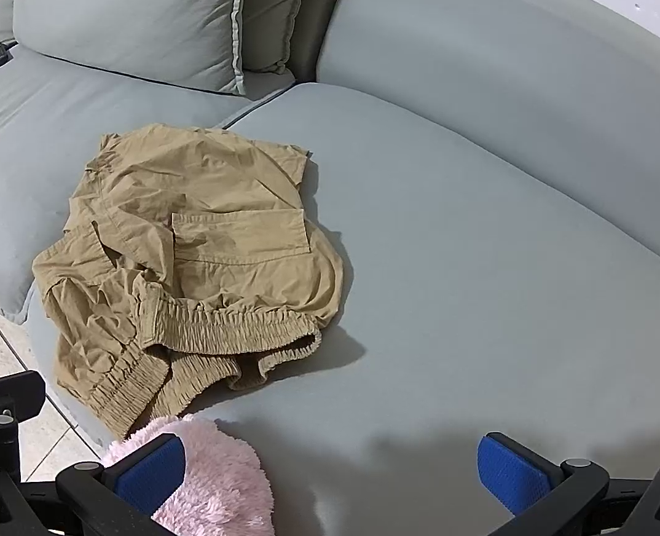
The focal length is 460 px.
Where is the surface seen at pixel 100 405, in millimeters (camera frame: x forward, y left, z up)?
(368, 214, -121)

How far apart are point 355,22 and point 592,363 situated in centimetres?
64.7

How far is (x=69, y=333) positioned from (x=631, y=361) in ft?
2.030

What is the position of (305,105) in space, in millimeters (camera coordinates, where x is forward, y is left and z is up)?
(698, 40, 262)

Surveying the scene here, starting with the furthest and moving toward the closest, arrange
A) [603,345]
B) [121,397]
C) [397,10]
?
[397,10] > [603,345] > [121,397]

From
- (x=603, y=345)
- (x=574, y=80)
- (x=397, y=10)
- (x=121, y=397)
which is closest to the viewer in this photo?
(x=121, y=397)

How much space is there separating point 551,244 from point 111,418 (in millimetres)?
549

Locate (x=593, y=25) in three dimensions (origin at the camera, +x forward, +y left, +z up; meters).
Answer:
(0.502, -0.369, 0.362)

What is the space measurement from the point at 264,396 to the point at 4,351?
0.746 meters

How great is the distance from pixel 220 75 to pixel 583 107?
564mm

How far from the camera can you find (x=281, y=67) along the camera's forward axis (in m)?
0.779

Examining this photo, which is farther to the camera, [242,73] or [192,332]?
[242,73]

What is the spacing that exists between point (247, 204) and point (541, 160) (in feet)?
1.442

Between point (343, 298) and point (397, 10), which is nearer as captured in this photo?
point (343, 298)

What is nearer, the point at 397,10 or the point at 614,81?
the point at 614,81

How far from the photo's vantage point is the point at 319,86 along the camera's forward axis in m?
0.737

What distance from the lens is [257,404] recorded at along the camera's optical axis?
0.409 metres

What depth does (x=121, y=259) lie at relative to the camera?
1.426ft

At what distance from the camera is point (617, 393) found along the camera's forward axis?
424 millimetres

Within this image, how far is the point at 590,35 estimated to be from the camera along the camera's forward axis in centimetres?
50.8

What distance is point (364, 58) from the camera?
0.728m

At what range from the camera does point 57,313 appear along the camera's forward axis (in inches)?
14.99

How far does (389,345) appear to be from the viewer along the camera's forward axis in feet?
1.486
